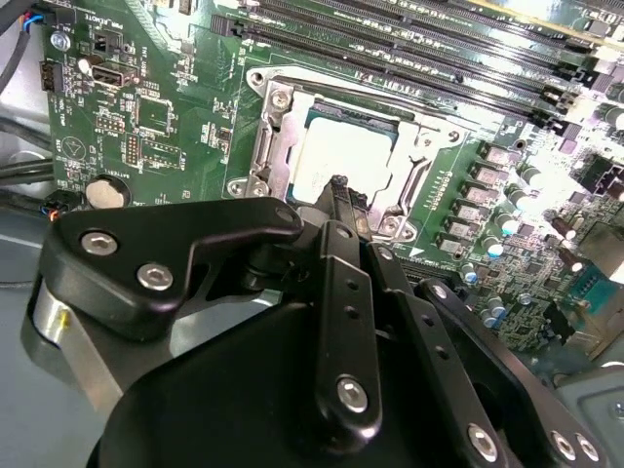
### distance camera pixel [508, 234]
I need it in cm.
I'd estimate 20.5 centimeters.

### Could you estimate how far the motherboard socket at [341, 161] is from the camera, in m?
0.181 meters.

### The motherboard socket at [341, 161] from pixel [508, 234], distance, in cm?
Best guess: 10.0 centimeters.

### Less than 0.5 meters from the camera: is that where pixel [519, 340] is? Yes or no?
Yes

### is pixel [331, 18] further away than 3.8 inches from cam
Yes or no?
Yes

